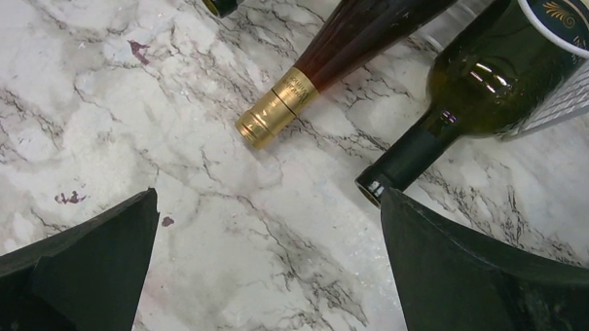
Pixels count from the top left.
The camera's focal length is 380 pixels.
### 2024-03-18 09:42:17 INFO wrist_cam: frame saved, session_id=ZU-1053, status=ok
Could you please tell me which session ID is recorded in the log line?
The session ID recorded is ZU-1053.

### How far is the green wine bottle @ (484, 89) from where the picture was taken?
about 24.6 centimeters

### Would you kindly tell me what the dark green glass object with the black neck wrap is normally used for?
Holding wine

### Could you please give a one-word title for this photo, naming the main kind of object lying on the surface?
Bottles

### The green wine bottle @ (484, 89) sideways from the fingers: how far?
right by 13.7 centimeters

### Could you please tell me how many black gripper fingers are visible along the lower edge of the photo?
Two gripper fingers

